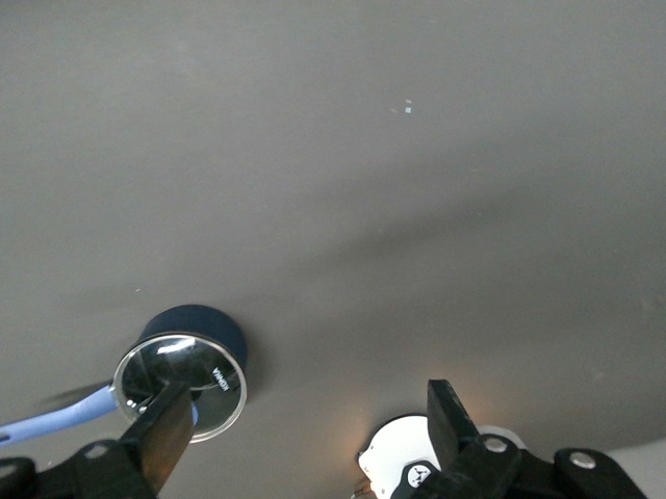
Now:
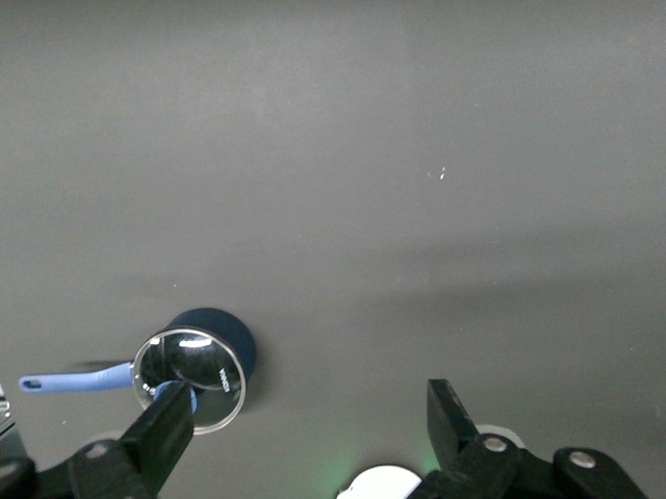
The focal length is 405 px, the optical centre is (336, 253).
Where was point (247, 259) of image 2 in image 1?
[212, 243]
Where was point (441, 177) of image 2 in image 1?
[407, 110]
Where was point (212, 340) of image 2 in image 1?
[196, 340]
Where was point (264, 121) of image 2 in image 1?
[197, 80]
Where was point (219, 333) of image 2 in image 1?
[200, 330]
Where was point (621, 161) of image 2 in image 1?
[588, 58]
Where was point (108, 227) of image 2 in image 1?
[40, 241]
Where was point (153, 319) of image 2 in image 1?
[123, 333]
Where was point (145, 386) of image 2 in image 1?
[130, 403]
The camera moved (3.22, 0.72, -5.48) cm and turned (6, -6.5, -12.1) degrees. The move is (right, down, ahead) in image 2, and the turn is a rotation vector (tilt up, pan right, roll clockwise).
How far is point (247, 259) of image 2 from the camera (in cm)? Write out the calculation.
Same point in image 1: (212, 243)
Lens distortion: small
Without the rotation = (212, 243) rotated by (-6, 6.5, 12.1) degrees = (261, 265)
Disparity in x = 261 - 247 = 14 px
Pixels from centre = 261 - 336 = -75 px
Depth = (focal length * move right - pixels from centre * move ahead) / disparity = (405 * 3.22 - (-75) * (-5.48)) / 14 = (1304.1 - 411) / 14 = 893.1 / 14 = 63.8 cm
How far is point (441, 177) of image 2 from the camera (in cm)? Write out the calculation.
Same point in image 1: (407, 110)
Lens distortion: small
Without the rotation = (407, 110) rotated by (-6, 6.5, 12.1) degrees = (477, 175)
Disparity in x = 477 - 441 = 36 px
Pixels from centre = 477 - 336 = 141 px
Depth = (focal length * move right - pixels from centre * move ahead) / disparity = (405 * 3.22 - 141 * (-5.48)) / 36 = (1304.1 - (-772.68)) / 36 = 2076.78 / 36 = 57.7 cm
